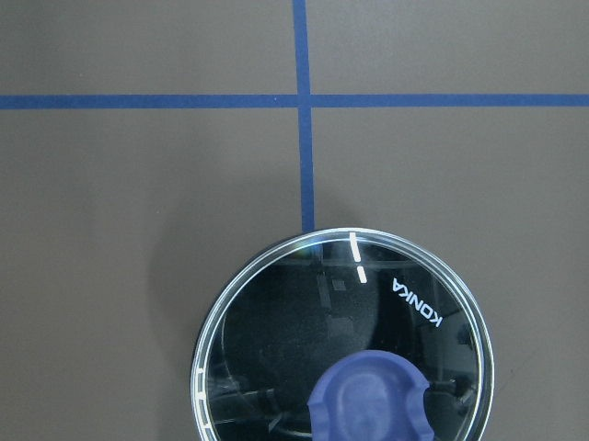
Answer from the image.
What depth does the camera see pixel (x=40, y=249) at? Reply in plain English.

Along the camera's viewing axis, pixel (x=40, y=249) is 30.9 cm out.

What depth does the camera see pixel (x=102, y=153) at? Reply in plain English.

Along the camera's viewing axis, pixel (x=102, y=153) is 31.3 cm out.

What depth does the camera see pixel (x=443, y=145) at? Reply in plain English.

Along the camera's viewing axis, pixel (x=443, y=145) is 34.2 cm out.

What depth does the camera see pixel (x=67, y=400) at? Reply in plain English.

Along the camera's viewing axis, pixel (x=67, y=400) is 31.3 cm out.

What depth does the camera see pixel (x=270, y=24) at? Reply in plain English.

Along the camera's viewing axis, pixel (x=270, y=24) is 32.5 cm out.

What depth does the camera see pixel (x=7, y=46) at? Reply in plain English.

Along the camera's viewing axis, pixel (x=7, y=46) is 30.5 cm out.

